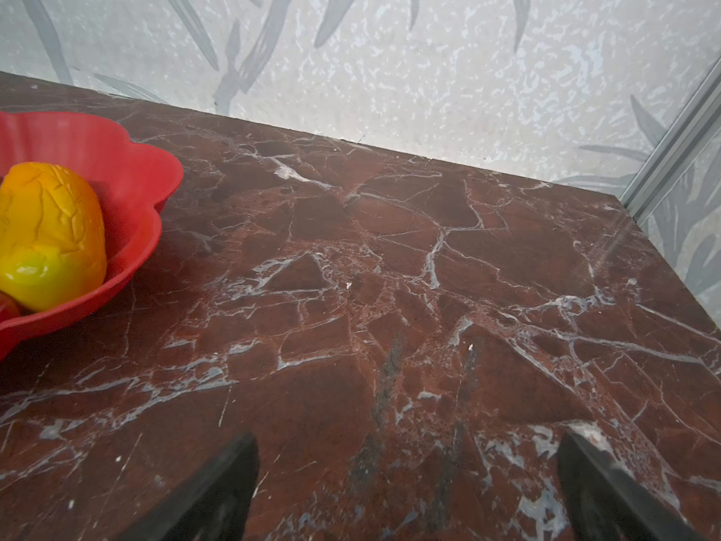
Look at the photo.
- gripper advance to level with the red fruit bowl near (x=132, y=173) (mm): 174
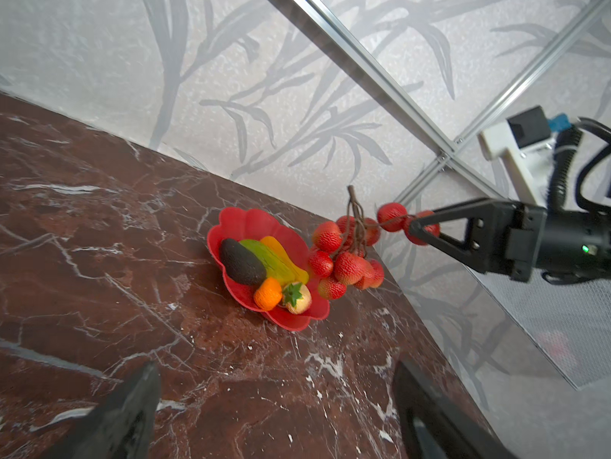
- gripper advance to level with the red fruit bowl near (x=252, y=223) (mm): 421
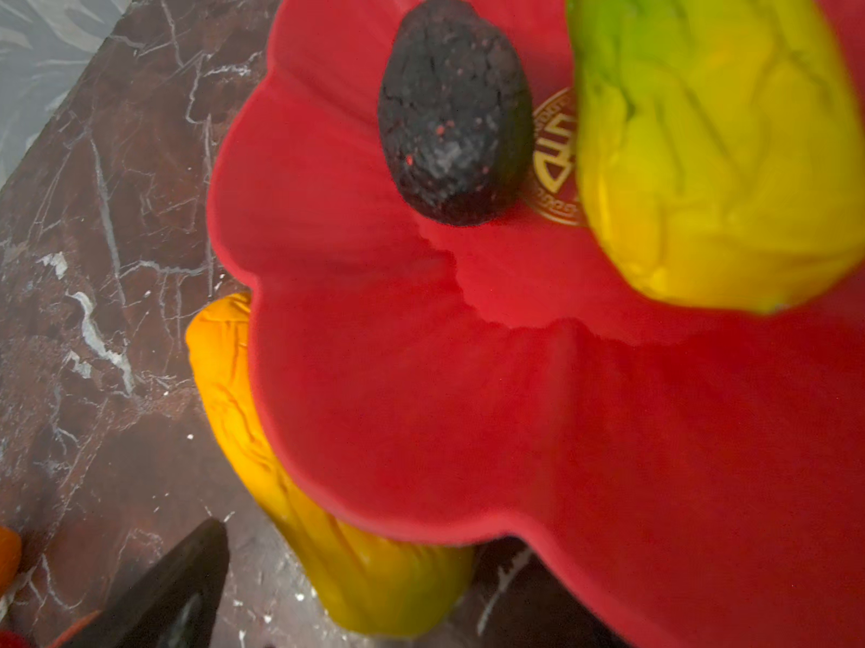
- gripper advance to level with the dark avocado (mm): 46
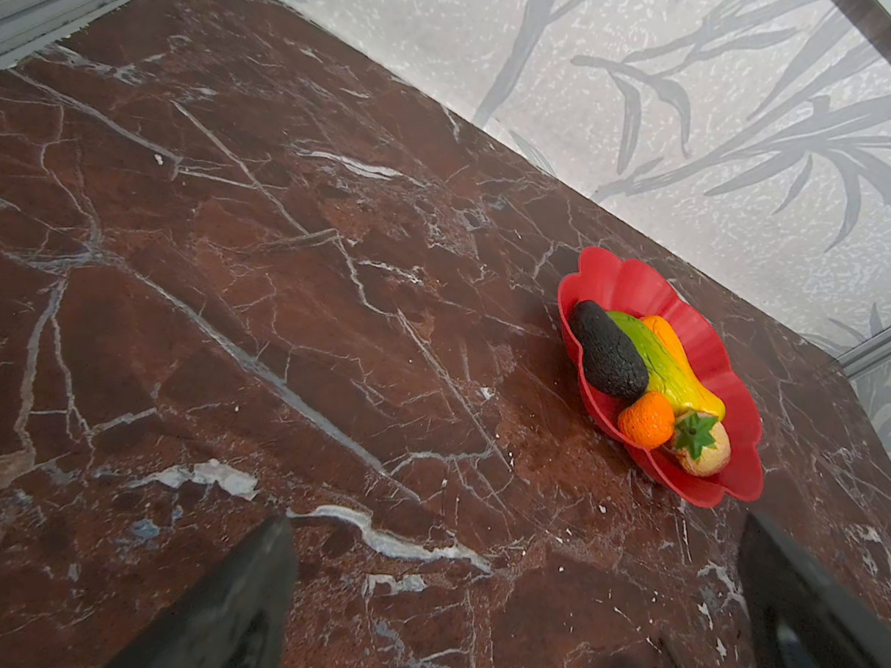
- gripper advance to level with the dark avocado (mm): 289
